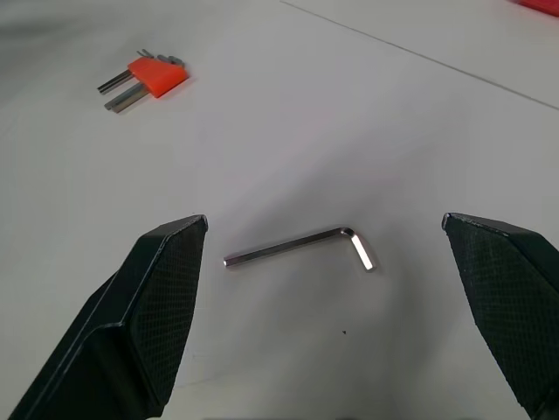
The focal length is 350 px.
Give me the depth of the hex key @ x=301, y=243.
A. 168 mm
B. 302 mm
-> A
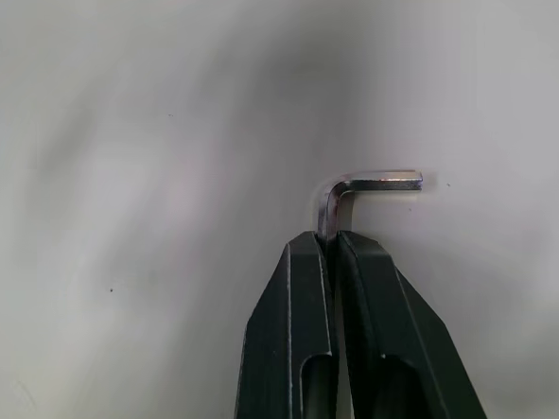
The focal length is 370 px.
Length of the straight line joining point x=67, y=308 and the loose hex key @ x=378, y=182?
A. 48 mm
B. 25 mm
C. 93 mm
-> C
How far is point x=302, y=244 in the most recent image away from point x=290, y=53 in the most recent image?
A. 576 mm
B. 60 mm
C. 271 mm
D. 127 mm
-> B
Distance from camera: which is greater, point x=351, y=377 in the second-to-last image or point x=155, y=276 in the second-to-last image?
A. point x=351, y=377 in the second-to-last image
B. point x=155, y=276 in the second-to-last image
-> A
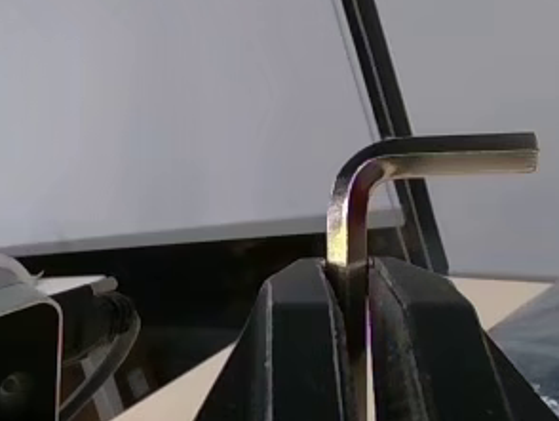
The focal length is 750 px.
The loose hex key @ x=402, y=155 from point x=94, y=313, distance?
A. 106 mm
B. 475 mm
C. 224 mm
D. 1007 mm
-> A
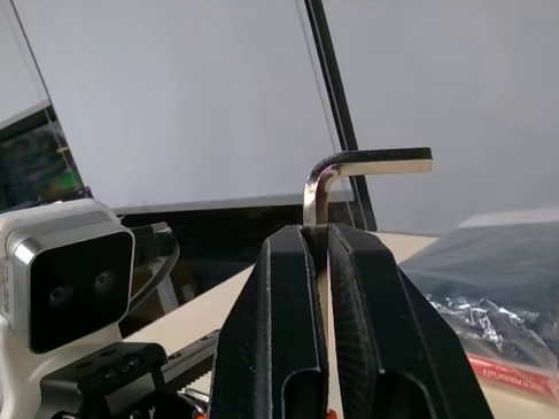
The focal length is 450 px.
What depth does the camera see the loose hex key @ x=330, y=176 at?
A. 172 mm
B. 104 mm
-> B
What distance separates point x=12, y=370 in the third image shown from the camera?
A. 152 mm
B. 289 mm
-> A
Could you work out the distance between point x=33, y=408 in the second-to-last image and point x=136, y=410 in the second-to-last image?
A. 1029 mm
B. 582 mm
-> B
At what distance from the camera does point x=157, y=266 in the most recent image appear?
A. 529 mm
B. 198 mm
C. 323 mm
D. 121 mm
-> B
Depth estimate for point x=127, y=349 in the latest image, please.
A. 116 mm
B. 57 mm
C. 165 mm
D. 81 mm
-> C
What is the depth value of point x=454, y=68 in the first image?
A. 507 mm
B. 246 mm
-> B
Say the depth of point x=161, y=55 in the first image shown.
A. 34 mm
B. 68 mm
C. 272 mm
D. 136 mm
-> C
